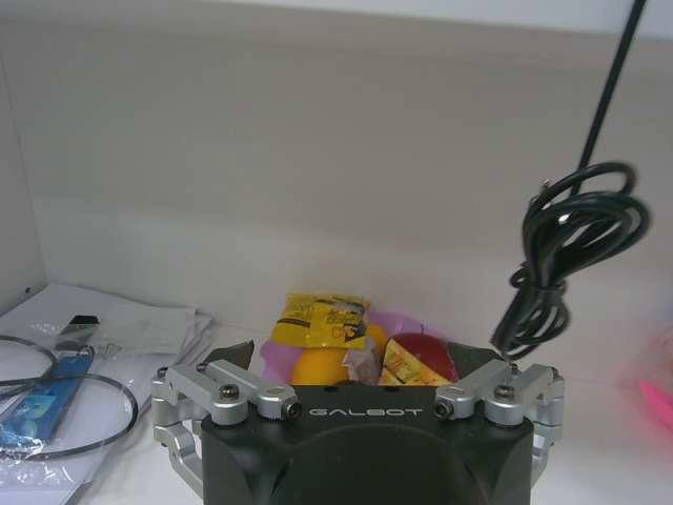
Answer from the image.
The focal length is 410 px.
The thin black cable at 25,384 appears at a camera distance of 402 mm.
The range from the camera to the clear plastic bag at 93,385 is 421 mm.
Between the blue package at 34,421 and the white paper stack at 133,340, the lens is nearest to the blue package.
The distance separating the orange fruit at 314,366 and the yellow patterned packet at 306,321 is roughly 60 mm.
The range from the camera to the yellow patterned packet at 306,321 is 470 mm.
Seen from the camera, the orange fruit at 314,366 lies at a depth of 428 mm.
